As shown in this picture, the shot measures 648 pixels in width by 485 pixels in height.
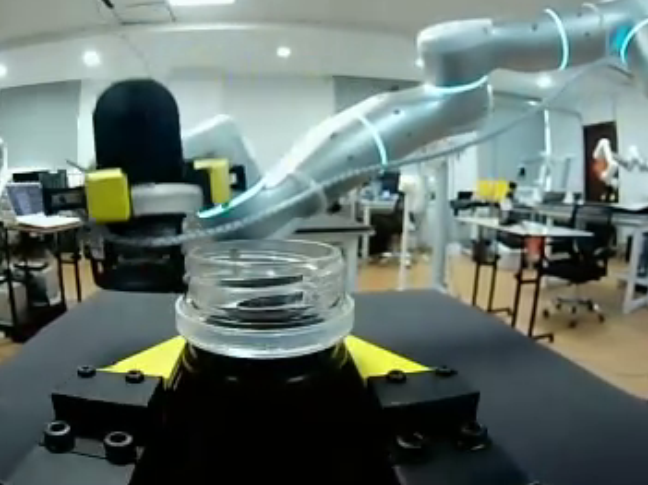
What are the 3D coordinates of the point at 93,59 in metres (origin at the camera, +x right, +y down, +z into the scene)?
(-1.910, -1.511, 2.601)

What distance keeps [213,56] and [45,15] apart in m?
1.46

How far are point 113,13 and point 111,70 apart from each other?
0.98 meters

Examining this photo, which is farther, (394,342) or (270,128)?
(270,128)

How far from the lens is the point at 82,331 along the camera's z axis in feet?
1.43

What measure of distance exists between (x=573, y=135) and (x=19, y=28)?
6.32 meters

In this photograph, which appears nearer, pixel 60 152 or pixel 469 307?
pixel 469 307

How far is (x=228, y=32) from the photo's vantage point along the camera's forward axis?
2.52m

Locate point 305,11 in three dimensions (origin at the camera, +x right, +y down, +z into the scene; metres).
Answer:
(-0.082, -1.637, 2.452)

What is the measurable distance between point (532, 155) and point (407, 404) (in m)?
5.09

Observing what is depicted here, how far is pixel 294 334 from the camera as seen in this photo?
0.09 meters

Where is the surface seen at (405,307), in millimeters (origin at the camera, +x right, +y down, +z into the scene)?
(150, 120, 703)

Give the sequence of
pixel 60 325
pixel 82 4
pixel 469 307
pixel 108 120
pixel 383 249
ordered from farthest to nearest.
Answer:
pixel 383 249 → pixel 82 4 → pixel 469 307 → pixel 60 325 → pixel 108 120

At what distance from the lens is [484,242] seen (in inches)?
140.60

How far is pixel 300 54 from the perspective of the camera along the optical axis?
3065mm

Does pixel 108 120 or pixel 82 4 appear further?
pixel 82 4

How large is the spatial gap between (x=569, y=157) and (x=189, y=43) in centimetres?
479.4

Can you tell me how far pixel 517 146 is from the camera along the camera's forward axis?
4324 millimetres

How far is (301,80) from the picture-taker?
3459 millimetres

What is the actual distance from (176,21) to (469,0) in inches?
84.97

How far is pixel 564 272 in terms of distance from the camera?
9.269ft

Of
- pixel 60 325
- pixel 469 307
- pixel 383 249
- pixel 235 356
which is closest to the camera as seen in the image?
pixel 235 356

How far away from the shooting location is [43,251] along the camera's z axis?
1937 millimetres
